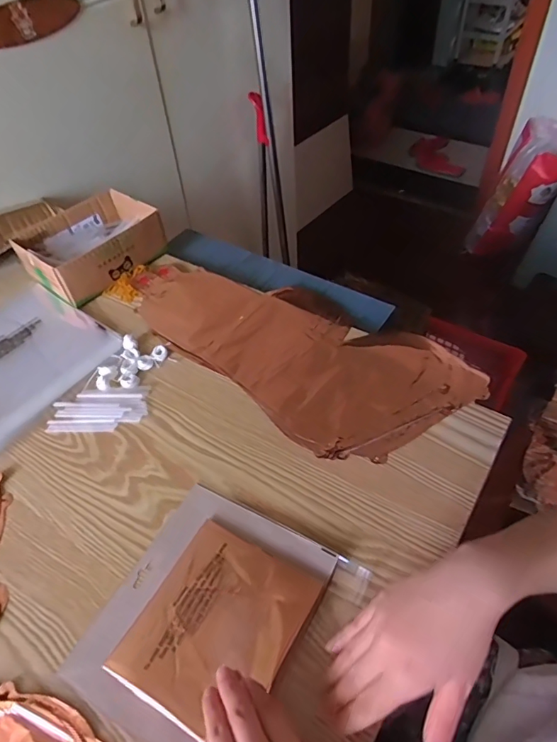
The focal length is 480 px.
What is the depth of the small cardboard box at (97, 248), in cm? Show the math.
Edge pixels: (34, 280), (153, 206)
Actual span ≈ 20.9 cm
Span in pixels = √((153 − 34)² + (280 − 206)²) = 140 px
Distance from the camera = focal length × actual span ÷ span in pixels = 480 × 20.9 ÷ 140 = 71.7 cm
